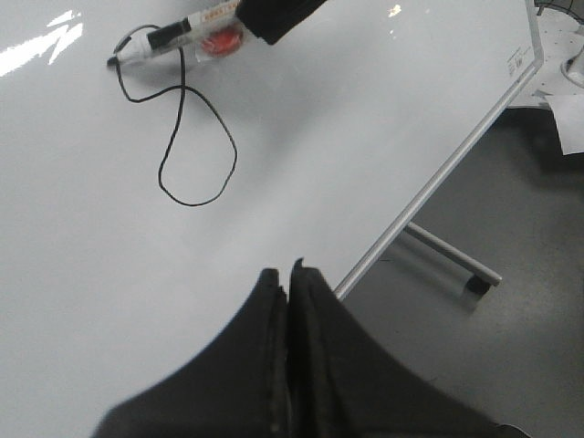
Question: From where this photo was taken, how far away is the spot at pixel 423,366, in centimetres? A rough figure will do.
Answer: 116 cm

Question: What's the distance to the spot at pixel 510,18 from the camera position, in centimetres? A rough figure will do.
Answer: 62 cm

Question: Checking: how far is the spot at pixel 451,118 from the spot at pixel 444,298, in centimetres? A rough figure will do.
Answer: 85 cm

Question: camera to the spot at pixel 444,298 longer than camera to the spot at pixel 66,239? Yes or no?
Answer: yes

